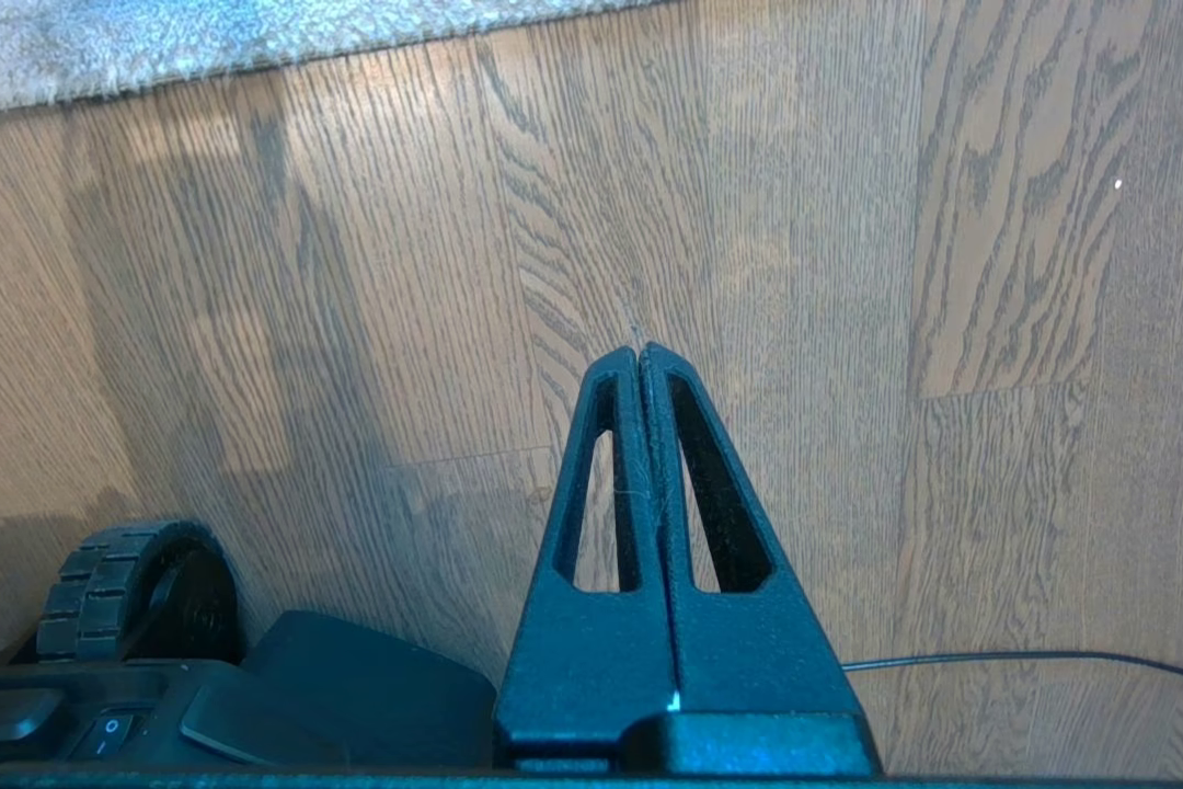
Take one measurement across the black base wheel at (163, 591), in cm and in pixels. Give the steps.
Physical size ≈ 12.5 cm
Endpoints: (49, 591), (234, 591)
Size in the image = 234 - 49 = 185 px
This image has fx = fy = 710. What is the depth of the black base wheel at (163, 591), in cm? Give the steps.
Distance from the camera = focal length · physical size / size in the image = 710 · 12.5 / 185 = 48.0 cm
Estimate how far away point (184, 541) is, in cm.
50.1
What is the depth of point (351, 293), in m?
0.462
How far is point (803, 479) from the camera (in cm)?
51.2
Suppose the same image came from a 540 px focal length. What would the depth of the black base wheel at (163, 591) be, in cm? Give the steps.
Distance from the camera = focal length · physical size / size in the image = 540 · 12.5 / 185 = 36.5 cm
